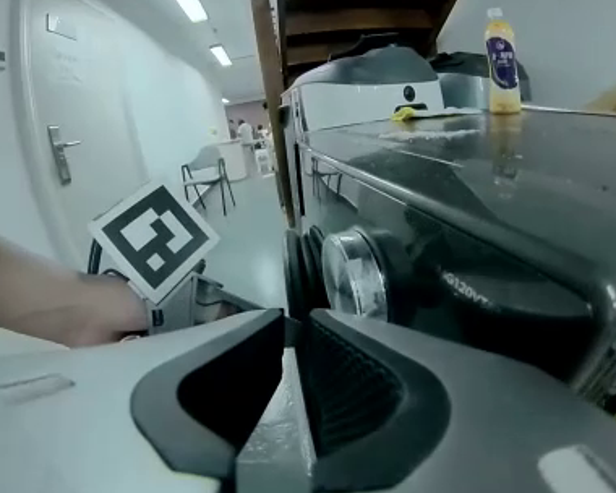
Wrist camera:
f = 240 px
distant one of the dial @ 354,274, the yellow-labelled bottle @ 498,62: The yellow-labelled bottle.
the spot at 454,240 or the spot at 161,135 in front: The spot at 454,240.
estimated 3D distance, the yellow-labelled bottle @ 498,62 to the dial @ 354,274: 52.5 centimetres.
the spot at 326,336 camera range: 9.7 centimetres.
